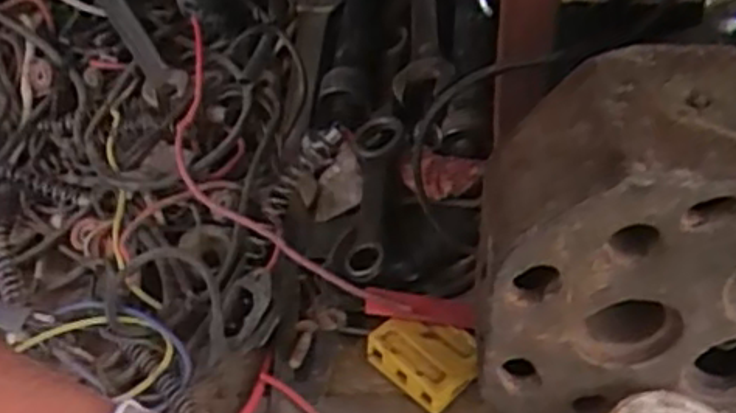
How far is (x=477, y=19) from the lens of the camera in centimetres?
51.1

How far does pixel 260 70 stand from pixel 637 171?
29.3cm

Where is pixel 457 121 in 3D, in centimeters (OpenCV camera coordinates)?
(4.8, -4.6, 46.9)

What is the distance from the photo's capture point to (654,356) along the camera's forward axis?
0.337 metres

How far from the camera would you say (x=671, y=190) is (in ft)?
0.897

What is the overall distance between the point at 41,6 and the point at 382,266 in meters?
0.331

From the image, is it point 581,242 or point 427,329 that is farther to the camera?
point 427,329

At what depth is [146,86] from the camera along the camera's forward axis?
0.511m

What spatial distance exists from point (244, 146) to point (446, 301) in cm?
15.4

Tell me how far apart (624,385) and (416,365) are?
9.5 cm

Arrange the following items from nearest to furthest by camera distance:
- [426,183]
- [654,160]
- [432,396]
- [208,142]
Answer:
[654,160]
[432,396]
[426,183]
[208,142]

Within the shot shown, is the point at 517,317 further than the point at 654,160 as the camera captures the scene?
Yes

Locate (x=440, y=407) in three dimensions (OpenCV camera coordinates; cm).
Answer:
(3.3, 9.1, 39.3)

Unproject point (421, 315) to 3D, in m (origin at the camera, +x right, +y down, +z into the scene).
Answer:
(0.025, 0.051, 0.408)

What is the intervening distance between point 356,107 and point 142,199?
127mm

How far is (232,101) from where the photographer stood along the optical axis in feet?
1.631

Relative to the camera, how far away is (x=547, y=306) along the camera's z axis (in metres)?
0.315

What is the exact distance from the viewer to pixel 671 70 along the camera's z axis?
1.023 feet

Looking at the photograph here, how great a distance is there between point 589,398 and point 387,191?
15.7 cm

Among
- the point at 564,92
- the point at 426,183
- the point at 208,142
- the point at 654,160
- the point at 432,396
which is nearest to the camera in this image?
the point at 654,160

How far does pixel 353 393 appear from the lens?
412 mm

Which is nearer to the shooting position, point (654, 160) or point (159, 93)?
point (654, 160)

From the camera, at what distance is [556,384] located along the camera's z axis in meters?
0.348
